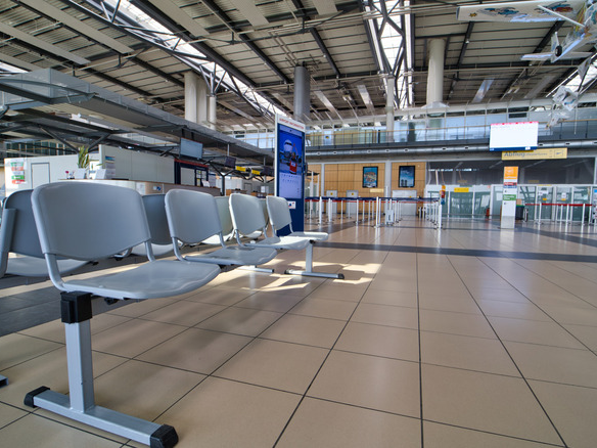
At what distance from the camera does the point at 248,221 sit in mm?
2774

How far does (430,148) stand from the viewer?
16566 mm

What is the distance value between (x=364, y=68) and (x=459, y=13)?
20.8 feet

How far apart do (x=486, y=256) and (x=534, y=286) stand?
5.99 ft

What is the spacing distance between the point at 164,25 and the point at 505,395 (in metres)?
11.0

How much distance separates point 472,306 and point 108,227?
2.40 metres

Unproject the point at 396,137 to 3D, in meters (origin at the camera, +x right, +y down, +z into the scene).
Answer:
(5.36, -4.70, 16.87)

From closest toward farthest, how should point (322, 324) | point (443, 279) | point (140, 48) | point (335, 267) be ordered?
1. point (322, 324)
2. point (443, 279)
3. point (335, 267)
4. point (140, 48)

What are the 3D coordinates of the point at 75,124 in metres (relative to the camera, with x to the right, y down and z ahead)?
(-4.81, -2.15, 6.95)

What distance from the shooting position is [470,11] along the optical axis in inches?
263

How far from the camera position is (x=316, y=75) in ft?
44.5

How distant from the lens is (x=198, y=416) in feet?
3.61

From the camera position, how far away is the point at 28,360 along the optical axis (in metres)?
1.51

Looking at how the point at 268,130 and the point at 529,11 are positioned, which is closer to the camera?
the point at 529,11

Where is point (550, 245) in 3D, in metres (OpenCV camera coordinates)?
(4.77, 0.42, 5.73)

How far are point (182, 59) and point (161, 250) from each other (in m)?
11.7

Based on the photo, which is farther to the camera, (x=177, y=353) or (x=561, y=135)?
(x=561, y=135)

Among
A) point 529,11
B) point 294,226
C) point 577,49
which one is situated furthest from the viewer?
point 577,49

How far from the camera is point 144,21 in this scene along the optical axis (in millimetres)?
9449

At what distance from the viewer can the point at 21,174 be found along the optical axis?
659 cm

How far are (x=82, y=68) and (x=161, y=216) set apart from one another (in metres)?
13.9

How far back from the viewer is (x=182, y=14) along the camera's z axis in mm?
8613
